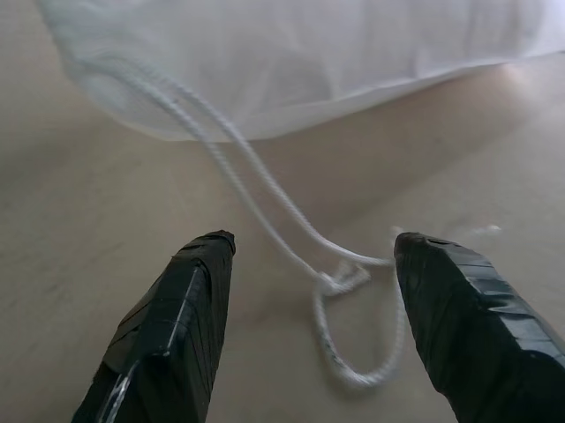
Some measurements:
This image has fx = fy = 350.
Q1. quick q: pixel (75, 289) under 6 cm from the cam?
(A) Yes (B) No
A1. (B) No

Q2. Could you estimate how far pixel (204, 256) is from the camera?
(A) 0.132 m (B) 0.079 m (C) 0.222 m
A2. (B) 0.079 m

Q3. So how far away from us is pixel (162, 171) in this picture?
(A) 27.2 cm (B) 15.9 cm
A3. (B) 15.9 cm

